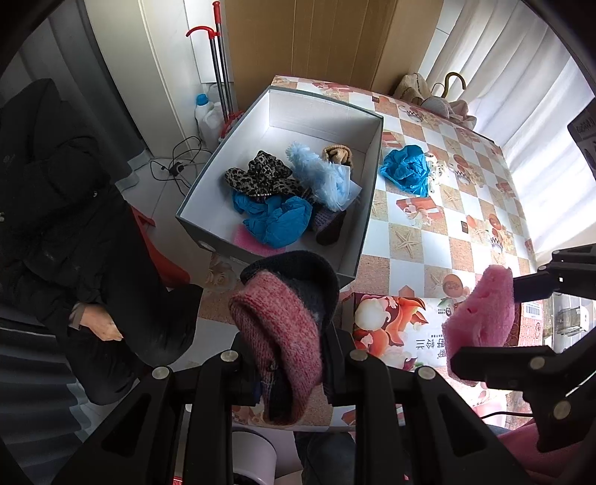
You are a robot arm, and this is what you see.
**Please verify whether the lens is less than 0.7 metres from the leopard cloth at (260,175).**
Yes

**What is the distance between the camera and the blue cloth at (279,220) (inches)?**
Around 10.6 inches

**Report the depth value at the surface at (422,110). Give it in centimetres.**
Around 47.2 centimetres

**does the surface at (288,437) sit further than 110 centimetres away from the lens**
No

